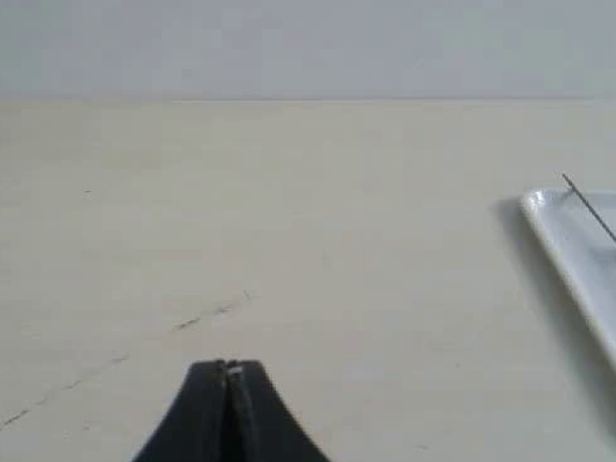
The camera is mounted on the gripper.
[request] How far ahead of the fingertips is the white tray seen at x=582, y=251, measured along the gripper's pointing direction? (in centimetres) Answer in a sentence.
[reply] I'd say 31.4 centimetres.
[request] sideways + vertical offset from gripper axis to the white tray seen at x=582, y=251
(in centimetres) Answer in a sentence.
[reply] Move 25.8 centimetres right and 9.1 centimetres down.
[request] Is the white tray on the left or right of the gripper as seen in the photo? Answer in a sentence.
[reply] For the white tray, it's right.
